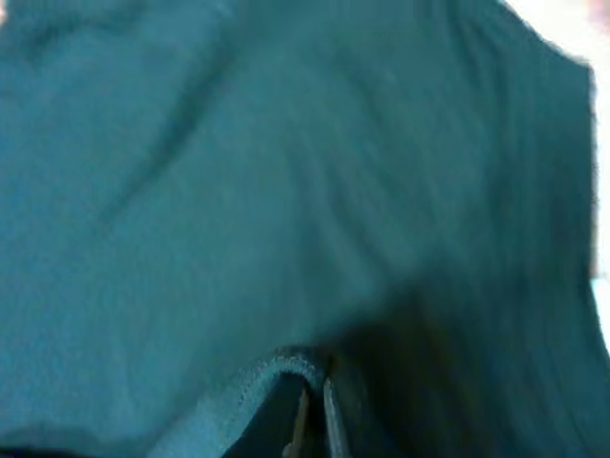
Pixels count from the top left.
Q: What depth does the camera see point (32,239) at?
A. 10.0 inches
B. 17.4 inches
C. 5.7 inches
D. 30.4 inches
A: A
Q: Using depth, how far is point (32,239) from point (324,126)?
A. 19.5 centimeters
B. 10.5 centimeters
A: A
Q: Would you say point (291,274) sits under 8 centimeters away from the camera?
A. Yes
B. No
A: B
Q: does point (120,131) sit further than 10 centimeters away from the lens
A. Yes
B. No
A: A
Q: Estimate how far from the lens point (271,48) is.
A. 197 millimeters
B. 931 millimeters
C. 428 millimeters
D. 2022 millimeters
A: A
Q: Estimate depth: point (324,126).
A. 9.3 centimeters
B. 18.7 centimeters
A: B
